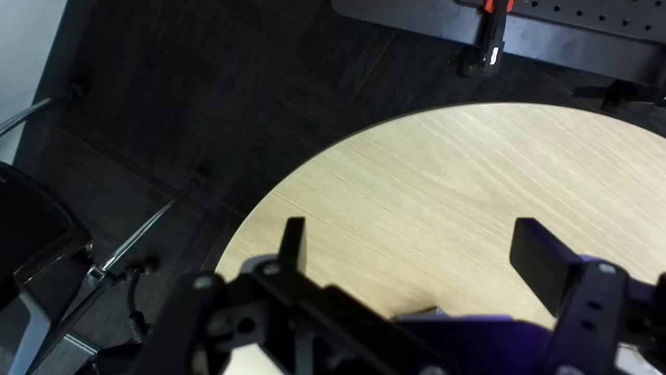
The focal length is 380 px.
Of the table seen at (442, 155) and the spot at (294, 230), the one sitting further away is the table seen at (442, 155).
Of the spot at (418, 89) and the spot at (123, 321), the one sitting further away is the spot at (123, 321).
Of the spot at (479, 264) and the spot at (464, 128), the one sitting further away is the spot at (479, 264).
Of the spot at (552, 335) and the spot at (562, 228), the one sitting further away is the spot at (562, 228).
